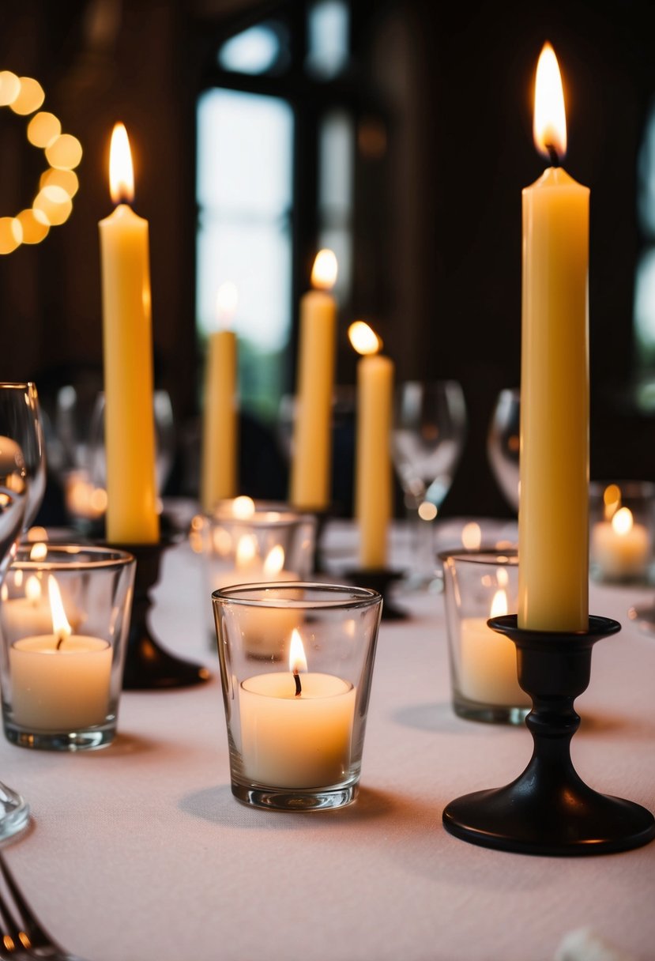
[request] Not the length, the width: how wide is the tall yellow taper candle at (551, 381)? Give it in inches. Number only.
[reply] 0.9
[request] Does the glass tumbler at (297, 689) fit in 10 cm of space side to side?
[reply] yes
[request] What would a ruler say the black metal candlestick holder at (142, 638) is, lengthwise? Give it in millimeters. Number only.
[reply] 72
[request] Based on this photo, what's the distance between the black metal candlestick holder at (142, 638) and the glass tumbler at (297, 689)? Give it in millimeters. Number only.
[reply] 211
